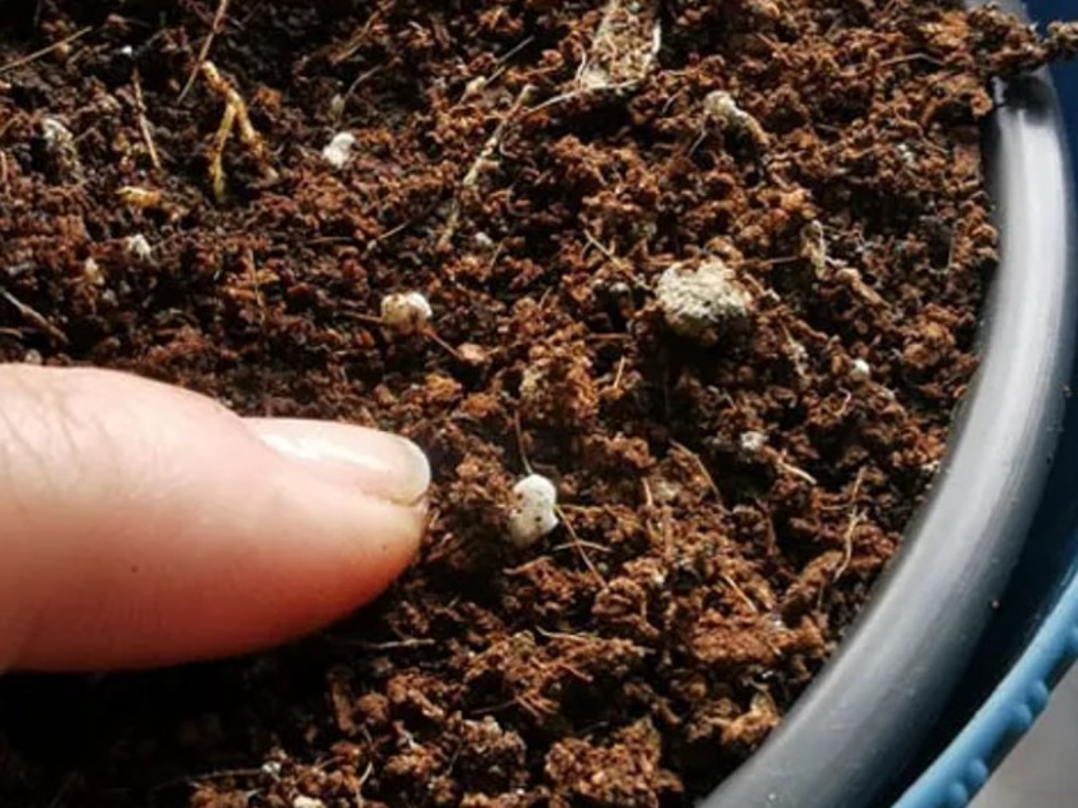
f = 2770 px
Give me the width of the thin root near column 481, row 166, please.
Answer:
0.1 cm
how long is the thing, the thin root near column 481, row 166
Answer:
1.2 cm
